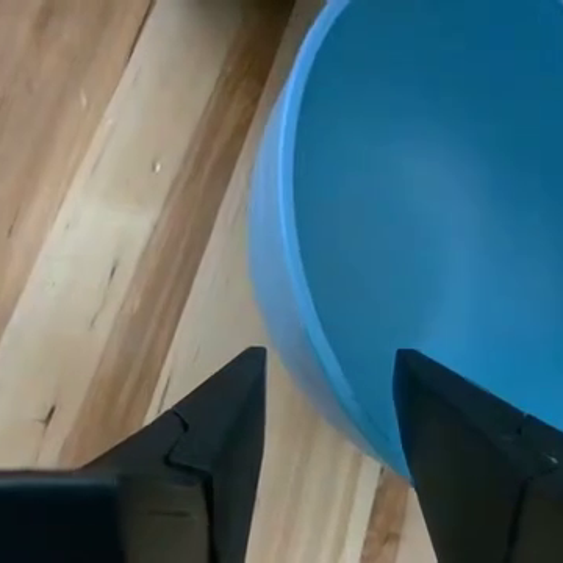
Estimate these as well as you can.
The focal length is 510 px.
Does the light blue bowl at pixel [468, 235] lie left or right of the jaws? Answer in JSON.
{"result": "right"}
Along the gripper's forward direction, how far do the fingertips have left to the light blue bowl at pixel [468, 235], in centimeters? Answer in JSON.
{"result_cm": 9.0}
